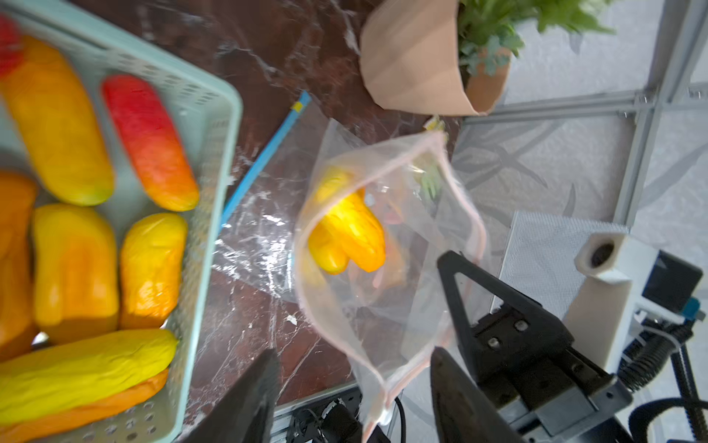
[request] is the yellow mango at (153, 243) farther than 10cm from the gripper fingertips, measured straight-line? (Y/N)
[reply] Y.
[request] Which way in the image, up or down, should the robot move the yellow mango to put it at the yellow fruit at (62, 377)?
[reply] down
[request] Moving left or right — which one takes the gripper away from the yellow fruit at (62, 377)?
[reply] right
